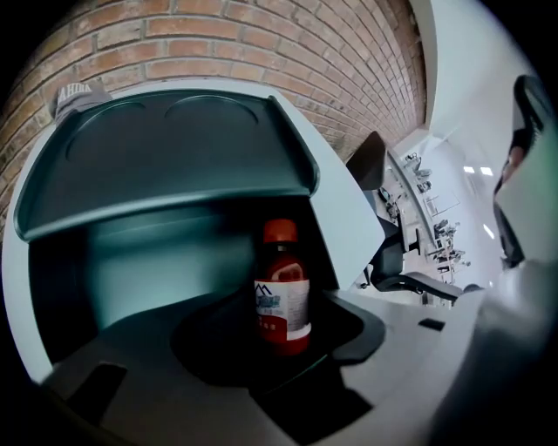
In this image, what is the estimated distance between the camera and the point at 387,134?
1.100m

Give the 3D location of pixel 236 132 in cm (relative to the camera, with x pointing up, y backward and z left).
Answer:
(7.3, -9.1, 3.4)

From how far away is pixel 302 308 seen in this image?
79mm

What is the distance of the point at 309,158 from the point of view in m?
0.092

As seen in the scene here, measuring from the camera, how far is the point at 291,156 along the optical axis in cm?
10.0

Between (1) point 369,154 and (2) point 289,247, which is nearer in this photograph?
(2) point 289,247

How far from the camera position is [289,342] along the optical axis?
72 millimetres

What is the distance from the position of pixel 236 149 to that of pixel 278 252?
80 millimetres

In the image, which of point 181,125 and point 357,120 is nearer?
point 181,125

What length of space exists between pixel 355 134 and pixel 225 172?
50.36 inches

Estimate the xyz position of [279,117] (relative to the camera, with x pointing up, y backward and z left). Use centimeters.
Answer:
(10.9, -11.3, 0.0)

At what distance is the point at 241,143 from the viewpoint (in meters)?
0.089

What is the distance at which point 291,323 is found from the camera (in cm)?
7.5

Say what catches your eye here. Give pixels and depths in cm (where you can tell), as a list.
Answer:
- small red bottle [282, 292]: 7.7 cm
- dark green box [148, 261]

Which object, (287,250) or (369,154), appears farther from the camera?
(369,154)

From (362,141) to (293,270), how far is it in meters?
1.526

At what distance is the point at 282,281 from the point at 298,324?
0.034m

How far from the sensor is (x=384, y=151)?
581 millimetres
